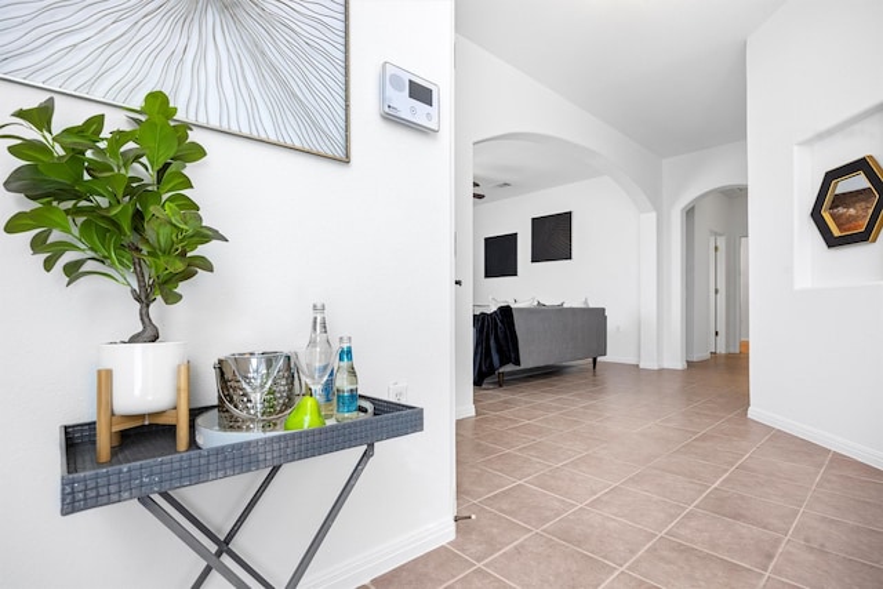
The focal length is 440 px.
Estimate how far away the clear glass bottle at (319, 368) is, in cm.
113.6
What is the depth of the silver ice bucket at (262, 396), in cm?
94.7
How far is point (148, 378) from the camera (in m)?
0.845
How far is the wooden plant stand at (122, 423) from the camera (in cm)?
83.7
